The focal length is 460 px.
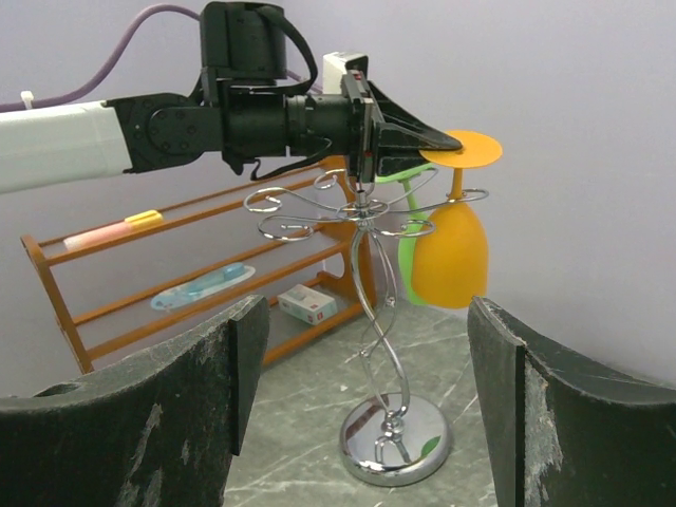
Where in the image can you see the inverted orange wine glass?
[450, 254]

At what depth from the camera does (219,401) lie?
11.0 centimetres

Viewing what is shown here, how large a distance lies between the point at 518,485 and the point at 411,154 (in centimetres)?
34.5

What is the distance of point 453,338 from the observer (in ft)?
2.588

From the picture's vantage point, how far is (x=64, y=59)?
700 millimetres

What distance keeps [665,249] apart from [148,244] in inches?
31.24

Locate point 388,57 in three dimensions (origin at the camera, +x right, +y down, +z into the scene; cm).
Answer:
(8.7, -33.4, 77.3)

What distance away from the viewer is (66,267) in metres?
0.742

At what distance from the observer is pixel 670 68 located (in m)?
0.482

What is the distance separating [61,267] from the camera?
0.739 m

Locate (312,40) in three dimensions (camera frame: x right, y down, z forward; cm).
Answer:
(-4.8, -41.3, 89.3)

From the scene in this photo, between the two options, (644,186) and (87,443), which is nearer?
(87,443)

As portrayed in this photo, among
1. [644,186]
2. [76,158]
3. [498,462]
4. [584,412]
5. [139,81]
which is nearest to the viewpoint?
[584,412]

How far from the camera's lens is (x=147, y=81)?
0.780m

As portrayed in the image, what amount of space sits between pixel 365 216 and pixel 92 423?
417 mm

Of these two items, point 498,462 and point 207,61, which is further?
point 207,61

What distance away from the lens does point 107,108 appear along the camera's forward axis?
14.22 inches

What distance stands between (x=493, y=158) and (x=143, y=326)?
52.3 cm
